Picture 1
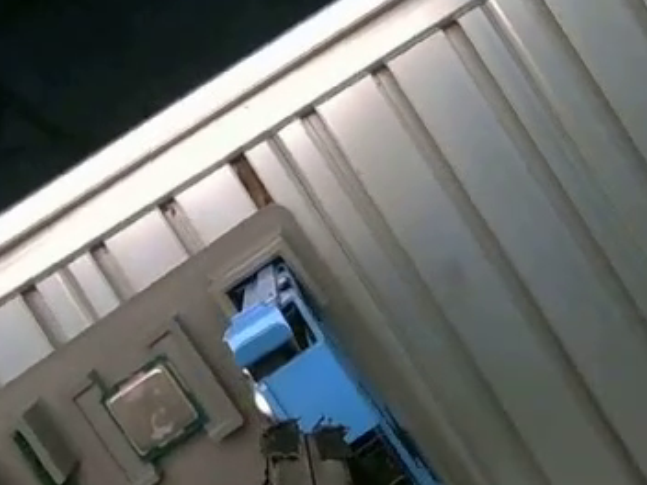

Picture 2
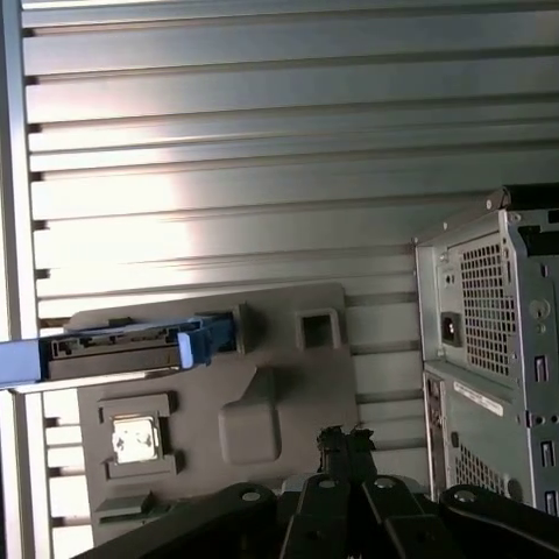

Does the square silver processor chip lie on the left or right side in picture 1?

left

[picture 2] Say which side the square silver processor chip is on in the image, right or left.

left

